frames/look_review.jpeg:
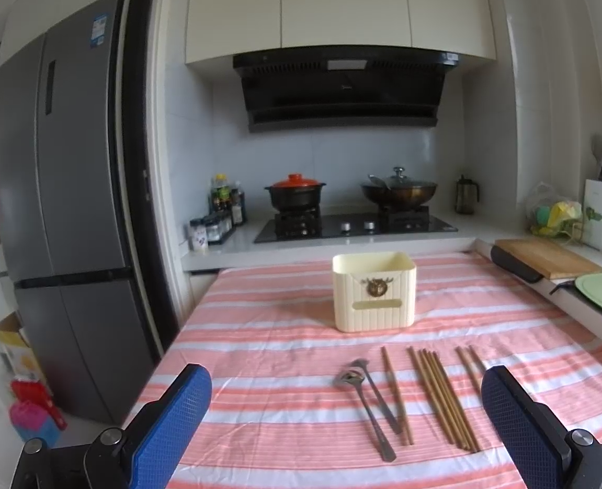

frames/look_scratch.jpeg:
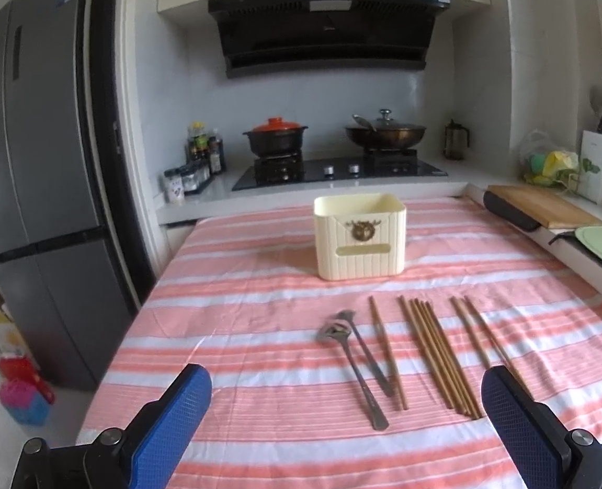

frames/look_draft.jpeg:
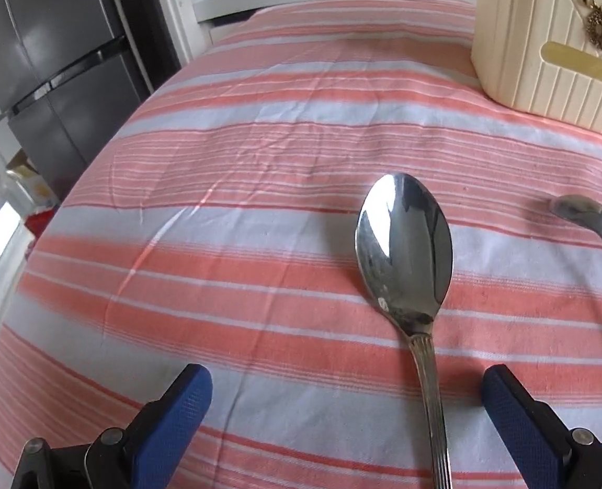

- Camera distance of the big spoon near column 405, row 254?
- 0.124 metres
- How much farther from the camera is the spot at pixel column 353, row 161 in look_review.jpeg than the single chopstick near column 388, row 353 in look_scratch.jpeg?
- 1.143 metres
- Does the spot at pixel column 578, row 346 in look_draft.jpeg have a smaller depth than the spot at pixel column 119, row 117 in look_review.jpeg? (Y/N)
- Y
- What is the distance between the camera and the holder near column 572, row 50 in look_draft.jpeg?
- 0.136 metres
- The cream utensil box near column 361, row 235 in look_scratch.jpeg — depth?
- 0.547 metres
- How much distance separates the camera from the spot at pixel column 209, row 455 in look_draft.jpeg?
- 0.097 metres
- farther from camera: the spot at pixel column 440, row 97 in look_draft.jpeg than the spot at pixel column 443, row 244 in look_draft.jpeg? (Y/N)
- Y
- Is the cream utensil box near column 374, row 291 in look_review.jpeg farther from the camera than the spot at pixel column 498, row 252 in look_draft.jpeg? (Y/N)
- Y
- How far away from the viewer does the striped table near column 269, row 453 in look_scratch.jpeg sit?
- 0.279 metres
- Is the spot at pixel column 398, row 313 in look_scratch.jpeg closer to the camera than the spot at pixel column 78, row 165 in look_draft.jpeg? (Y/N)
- Y
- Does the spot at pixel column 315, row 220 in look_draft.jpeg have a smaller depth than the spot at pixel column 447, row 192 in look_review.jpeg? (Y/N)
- Y
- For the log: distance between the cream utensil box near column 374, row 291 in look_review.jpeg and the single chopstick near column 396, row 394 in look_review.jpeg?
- 0.214 metres
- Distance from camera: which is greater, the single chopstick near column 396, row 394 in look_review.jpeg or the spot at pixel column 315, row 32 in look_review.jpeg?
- the spot at pixel column 315, row 32 in look_review.jpeg
